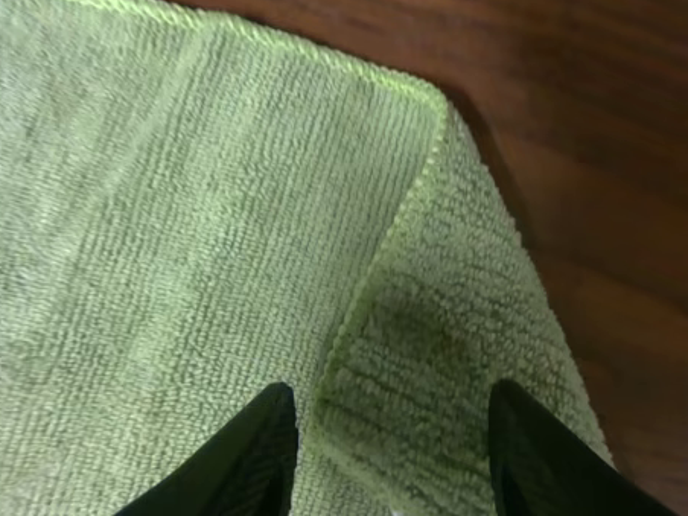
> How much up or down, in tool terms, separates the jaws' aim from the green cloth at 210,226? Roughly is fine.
1 in up
